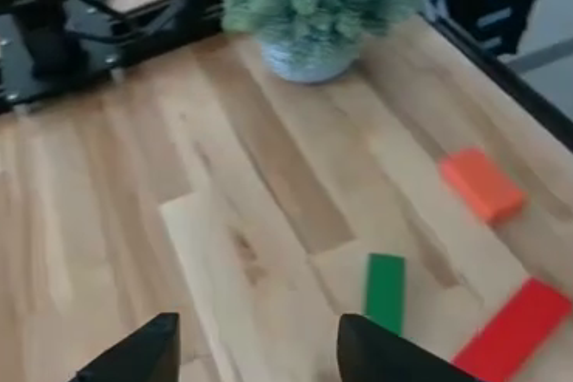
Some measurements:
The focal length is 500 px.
Which direction, right or left, would the green bar @ (384,293) need to go to end up on the other side of the red bar @ (513,328) as seen by the camera?
right
Zoomed in at the bottom of this image and scrolling up, which of the green bar @ (384,293) or the orange block @ (482,183) comes into view first?
the green bar
Suppose the green bar @ (384,293) and the red bar @ (513,328) swapped spots. In the image, which side of the red bar @ (513,328) would the green bar @ (384,293) then be on: left or right?
right
Measuring distance in pixels from the image's bottom edge, which of the orange block @ (482,183) or the red bar @ (513,328) is farther?
the orange block
If the orange block @ (482,183) were slid sideways to the nearer side edge of the photo, which edge would it reach, right or left?
right
